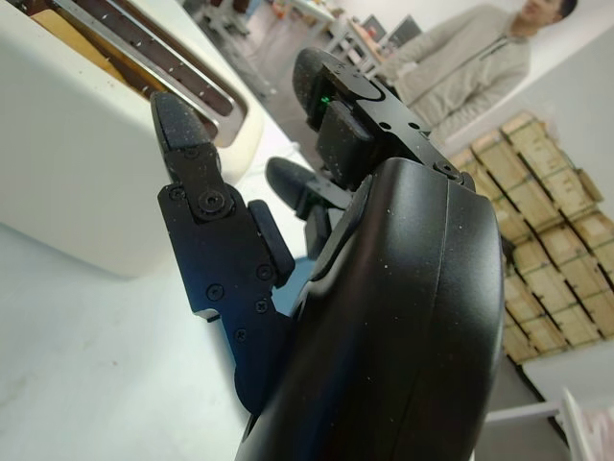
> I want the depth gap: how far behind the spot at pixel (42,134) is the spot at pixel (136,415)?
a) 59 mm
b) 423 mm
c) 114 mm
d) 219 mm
a
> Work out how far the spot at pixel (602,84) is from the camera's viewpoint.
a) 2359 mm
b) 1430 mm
a
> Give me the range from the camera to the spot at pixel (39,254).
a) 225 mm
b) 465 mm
a
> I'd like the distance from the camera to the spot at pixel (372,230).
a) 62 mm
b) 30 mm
a
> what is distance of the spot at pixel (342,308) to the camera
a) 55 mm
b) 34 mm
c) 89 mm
a
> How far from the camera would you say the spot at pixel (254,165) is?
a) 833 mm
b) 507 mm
b
